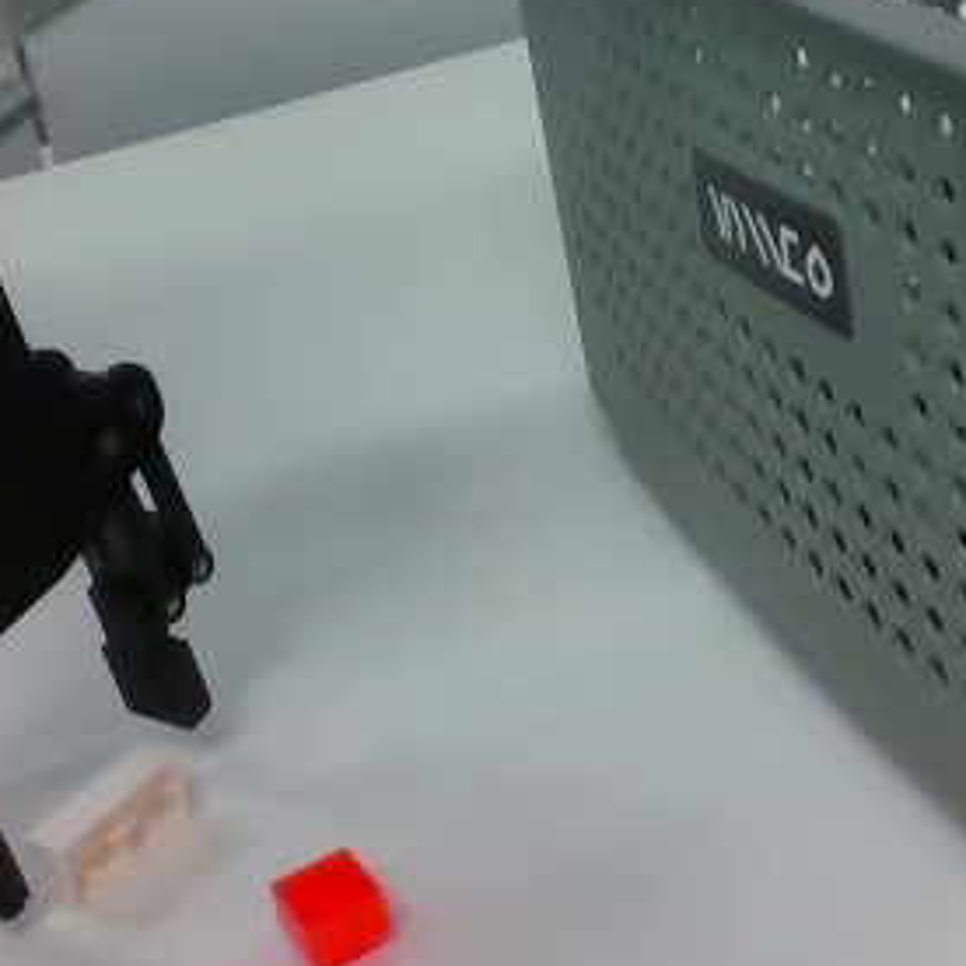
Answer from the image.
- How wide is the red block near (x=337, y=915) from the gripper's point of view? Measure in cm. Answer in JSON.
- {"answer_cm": 1.8}
